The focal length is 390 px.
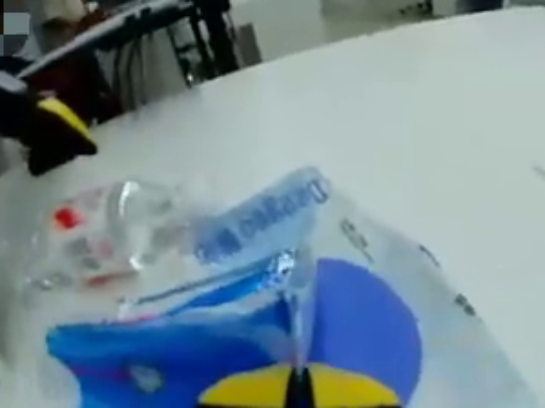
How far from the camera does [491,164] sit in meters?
0.250

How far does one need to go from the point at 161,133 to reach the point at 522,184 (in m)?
0.393

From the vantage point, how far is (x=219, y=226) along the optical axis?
0.772 feet

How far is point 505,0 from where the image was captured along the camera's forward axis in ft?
6.735

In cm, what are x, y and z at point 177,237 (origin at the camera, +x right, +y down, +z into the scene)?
(-6.2, 2.2, 24.4)

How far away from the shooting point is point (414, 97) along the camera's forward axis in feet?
1.210

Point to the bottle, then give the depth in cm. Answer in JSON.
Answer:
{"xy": [101, 226], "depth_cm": 22.3}

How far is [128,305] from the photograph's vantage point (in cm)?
22.5

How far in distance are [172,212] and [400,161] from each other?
0.171 meters

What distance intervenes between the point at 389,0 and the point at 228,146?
17.555 ft

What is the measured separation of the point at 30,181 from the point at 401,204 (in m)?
0.490

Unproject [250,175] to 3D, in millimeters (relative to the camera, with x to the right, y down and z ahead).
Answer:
(-18, -23, 318)

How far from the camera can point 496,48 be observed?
0.451m

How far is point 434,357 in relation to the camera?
13.8 centimetres

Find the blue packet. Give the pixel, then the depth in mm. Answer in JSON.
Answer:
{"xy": [161, 367], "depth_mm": 149}

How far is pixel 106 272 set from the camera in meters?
0.239

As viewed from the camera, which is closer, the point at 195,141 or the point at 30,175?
the point at 195,141

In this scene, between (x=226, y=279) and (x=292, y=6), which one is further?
(x=292, y=6)

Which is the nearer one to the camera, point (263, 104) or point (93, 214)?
point (93, 214)
